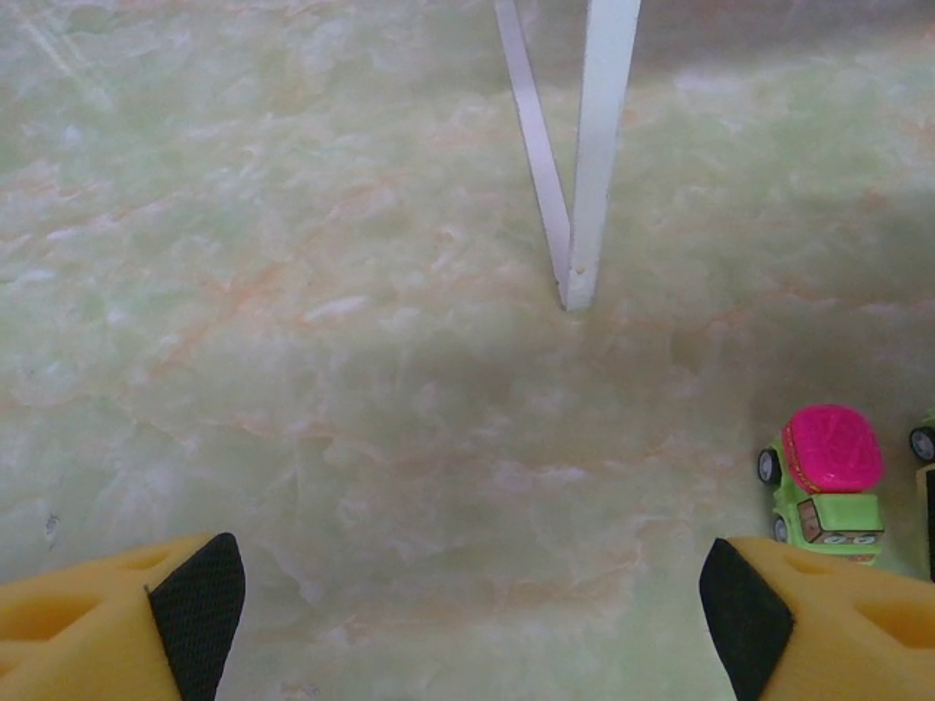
Prompt: How far across, left or right, is the white shelf leg located at <601, 146> from the jaws? Use a full sentence.
Response: With respect to the gripper tips, the lateral displacement of the white shelf leg located at <601, 146> is 1.4 inches right.

Prompt: Need the left-right offset of the magenta car located at <827, 475> wrt the fingertips. Use a full sentence.
Response: Compared with the fingertips, the magenta car located at <827, 475> sits off to the side by 4.5 inches right.

Prompt: How far to go forward till I'm level with the white shelf leg located at <601, 146>? Use a full sentence.
Response: Measured along the approach axis, the fingertips are short of the white shelf leg located at <601, 146> by 4.0 inches.

Prompt: The white shelf leg located at <601, 146>: how far above or below the gripper axis, as the wrist camera sees it? Use a full sentence.
Response: In the gripper frame, the vertical correction needed to align with the white shelf leg located at <601, 146> is 1.7 inches up.

Prompt: Can you tell how far the magenta car located at <827, 475> is from the camera? Use a full sentence.
Response: Seen from the camera, the magenta car located at <827, 475> lies at a depth of 7.2 inches.

